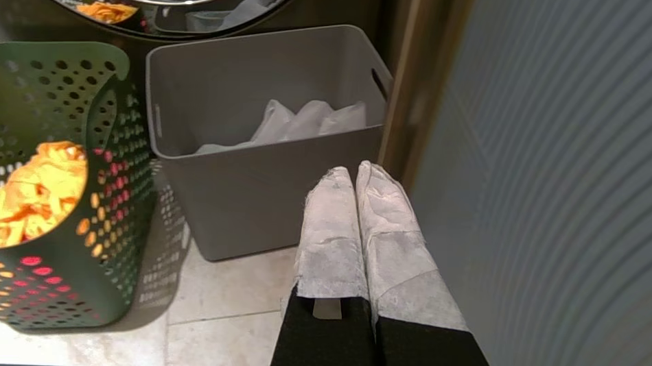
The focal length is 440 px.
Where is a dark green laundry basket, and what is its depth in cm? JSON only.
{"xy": [21, 94], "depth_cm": 74.8}
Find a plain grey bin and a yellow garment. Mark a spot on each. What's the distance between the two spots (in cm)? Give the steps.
Plain grey bin: at (216, 78), depth: about 78.9 cm
Yellow garment: at (33, 201), depth: about 66.5 cm
Gap in the image plane: about 33.2 cm
Depth gap = 78.9 - 66.5 = 12.4 cm
Straight-line distance = sqrt(gap in the image plane^2 + depth gap^2) = sqrt(33.2^2 + 12.4^2) = 35.4 cm
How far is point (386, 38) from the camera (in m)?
0.834
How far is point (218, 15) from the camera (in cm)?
71.9
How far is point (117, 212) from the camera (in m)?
0.649
